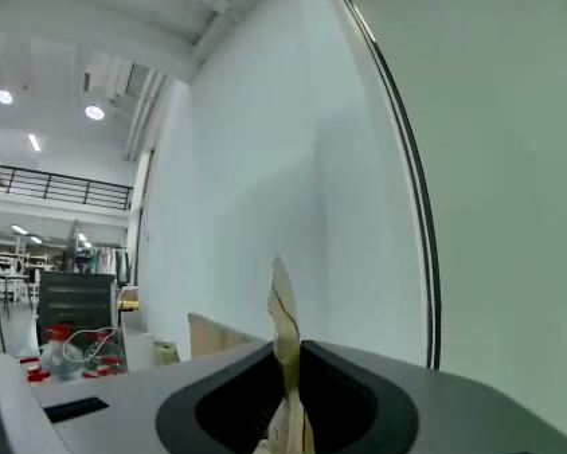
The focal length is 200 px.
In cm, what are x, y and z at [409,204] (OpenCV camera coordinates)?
(25.0, -4.7, 36.2)

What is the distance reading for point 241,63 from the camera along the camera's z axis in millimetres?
746

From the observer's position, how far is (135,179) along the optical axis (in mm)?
4808

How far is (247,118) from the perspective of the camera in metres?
0.59

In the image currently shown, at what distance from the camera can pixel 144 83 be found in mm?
3311

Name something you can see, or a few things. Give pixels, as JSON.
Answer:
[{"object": "wrapped toothbrush", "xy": [290, 411]}]

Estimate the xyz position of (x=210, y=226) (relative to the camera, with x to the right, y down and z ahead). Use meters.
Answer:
(-0.242, -0.004, 0.654)

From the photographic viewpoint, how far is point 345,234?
26.7 centimetres

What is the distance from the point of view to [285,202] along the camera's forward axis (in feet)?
1.32

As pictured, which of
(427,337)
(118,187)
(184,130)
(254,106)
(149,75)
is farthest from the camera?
(118,187)

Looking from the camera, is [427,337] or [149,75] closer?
[427,337]

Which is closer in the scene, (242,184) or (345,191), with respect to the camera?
(345,191)

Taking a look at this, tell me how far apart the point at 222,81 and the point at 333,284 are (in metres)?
1.06

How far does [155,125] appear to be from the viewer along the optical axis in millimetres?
4204

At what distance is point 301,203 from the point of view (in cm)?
37.1

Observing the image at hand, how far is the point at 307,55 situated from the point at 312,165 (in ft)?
1.13

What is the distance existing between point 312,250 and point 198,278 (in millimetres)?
513

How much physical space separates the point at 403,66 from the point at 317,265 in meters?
0.60
